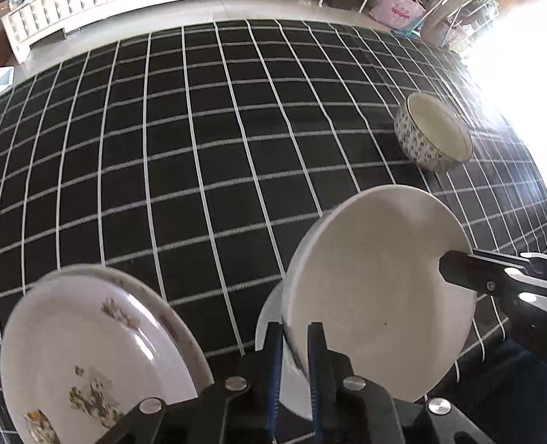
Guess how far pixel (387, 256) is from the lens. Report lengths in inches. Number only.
5.8

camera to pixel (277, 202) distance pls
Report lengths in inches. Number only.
10.1

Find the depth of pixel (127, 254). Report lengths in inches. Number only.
8.5

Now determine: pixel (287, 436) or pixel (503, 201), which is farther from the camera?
pixel (503, 201)

